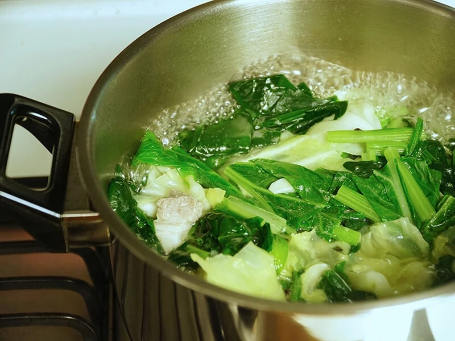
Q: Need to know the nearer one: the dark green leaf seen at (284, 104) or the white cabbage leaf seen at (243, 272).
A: the white cabbage leaf
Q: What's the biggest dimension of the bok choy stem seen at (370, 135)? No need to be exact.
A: 48mm
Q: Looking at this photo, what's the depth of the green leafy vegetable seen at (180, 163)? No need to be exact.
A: 406mm
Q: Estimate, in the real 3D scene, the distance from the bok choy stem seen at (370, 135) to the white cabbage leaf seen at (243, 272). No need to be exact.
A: 129mm
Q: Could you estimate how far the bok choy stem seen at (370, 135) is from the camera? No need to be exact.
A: 417mm
